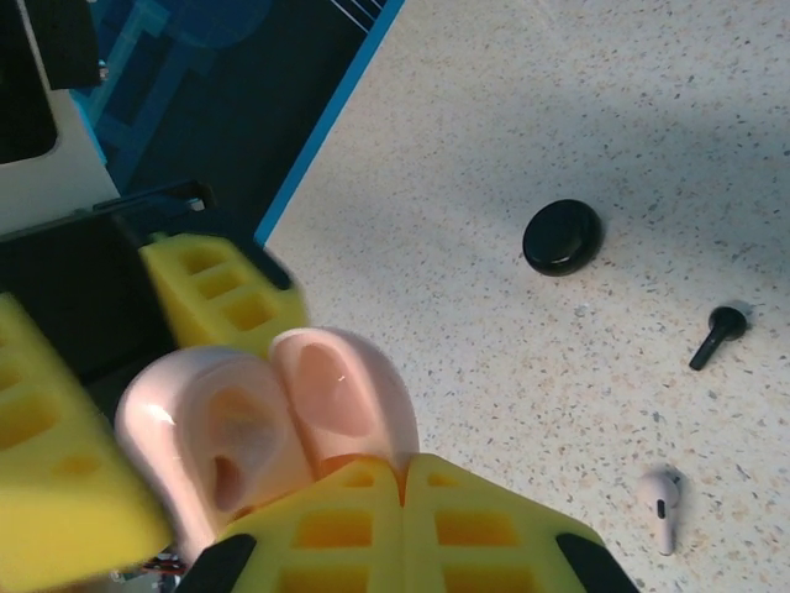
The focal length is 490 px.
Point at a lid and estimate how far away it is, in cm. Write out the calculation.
Location: (340, 395)
Endpoints: (321, 329), (369, 454)
Apparent span = √((369 - 321)² + (454 - 329)²) = 134 px
Physical span ≈ 2.4 cm
Depth = focal length × physical span / apparent span = 490 × 2.4 / 134 = 8.8 cm
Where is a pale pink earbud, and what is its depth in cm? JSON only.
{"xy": [663, 504], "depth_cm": 20.7}
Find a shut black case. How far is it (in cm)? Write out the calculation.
Location: (564, 236)
Endpoints: (532, 267), (592, 208)
Apparent span = √((592 - 532)² + (267 - 208)²) = 84 px
Physical span ≈ 4.8 cm
Depth = focal length × physical span / apparent span = 490 × 4.8 / 84 = 28.0 cm
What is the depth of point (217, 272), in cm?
12.4
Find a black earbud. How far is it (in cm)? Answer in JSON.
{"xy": [716, 337], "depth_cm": 21.7}
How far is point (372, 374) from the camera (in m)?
0.083
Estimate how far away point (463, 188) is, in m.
0.397
